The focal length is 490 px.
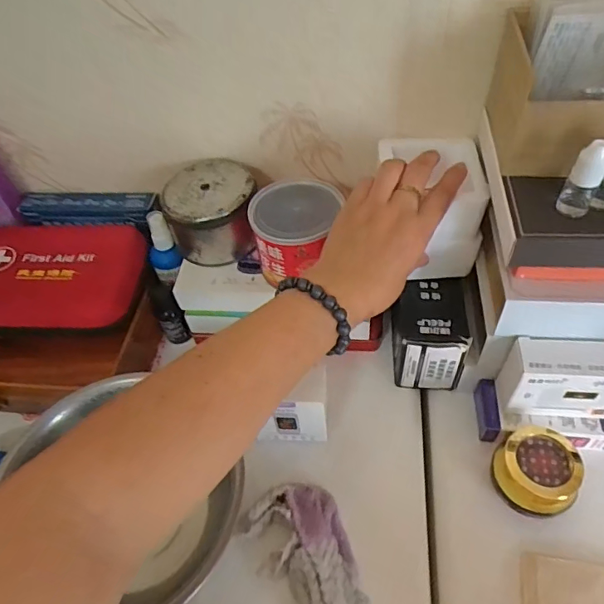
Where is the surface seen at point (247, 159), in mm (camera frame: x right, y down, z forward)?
(-55, -144, 498)

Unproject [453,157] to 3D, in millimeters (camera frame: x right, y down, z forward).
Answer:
(139, -133, 450)

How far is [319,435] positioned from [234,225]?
0.214 m

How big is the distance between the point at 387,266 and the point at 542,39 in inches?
7.52

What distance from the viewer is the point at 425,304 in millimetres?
466

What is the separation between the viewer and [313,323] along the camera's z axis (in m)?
0.345

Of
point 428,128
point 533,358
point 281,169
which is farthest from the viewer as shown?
point 281,169

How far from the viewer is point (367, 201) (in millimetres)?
385

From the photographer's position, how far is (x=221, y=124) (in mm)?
480

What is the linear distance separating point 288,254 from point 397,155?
14.2cm

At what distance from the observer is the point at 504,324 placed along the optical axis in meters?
0.403

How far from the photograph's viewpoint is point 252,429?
0.321 meters

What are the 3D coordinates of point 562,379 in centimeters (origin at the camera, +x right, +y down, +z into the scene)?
(20.9, 6.2, 39.6)

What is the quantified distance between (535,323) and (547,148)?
0.139 m

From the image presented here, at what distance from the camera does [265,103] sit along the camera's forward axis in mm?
452

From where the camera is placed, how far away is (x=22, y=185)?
20.83 inches

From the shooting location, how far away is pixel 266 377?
31.9 cm

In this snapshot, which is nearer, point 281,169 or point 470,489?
point 470,489

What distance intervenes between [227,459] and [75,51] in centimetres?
50.4

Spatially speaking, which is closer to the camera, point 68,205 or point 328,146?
point 328,146

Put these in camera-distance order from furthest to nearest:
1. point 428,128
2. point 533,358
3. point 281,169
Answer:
point 281,169 > point 428,128 > point 533,358

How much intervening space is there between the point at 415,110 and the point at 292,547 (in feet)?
1.280
